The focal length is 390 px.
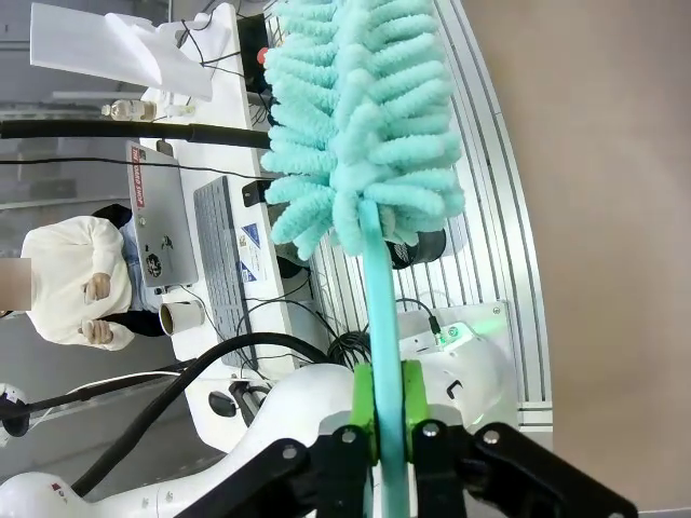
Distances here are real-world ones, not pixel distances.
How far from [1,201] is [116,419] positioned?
1.50 m

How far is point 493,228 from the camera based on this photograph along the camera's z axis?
0.57 meters

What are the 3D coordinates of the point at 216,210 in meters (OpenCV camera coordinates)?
(-0.264, -0.128, 0.822)

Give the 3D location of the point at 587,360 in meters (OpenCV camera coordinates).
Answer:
(0.284, 0.104, 0.376)

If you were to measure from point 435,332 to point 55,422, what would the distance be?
208.5 centimetres

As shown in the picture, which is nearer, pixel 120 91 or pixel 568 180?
pixel 568 180

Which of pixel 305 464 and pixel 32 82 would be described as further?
pixel 32 82

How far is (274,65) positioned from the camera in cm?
13.4

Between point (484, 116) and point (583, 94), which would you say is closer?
point (583, 94)

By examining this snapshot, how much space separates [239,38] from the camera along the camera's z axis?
77.9 centimetres

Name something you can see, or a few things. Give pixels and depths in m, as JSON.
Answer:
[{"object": "teal strip", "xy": [380, 325], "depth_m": 0.119}]

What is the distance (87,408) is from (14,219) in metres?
1.22

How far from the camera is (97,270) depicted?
1.30 meters

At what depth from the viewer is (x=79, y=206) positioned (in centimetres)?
215.3

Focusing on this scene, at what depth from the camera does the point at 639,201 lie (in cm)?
31.3

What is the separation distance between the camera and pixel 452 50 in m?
0.55

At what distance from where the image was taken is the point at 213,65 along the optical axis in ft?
2.64

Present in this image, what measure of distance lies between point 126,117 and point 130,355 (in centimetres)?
150.8
